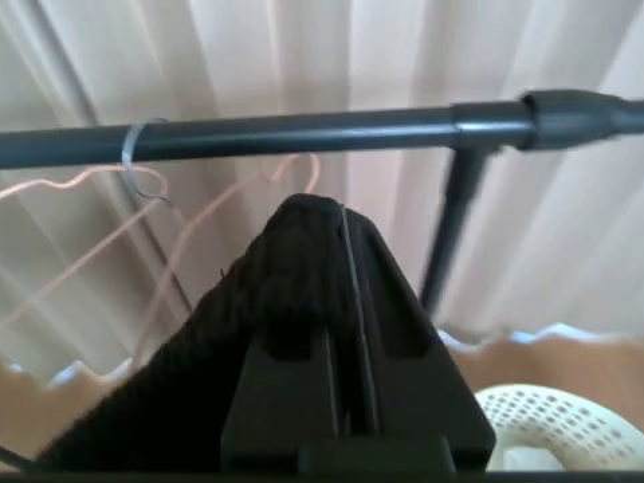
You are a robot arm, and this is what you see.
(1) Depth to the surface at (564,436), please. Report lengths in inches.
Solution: I'd estimate 44.3 in.
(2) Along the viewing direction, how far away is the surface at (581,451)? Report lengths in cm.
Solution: 110.2 cm from the camera.
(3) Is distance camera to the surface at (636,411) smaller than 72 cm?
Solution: no
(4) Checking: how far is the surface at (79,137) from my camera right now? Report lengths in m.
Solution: Roughly 0.232 m from the viewpoint.
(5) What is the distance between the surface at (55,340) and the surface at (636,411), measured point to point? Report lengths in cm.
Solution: roughly 170.3 cm
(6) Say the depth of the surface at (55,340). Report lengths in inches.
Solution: Approximately 47.6 in.
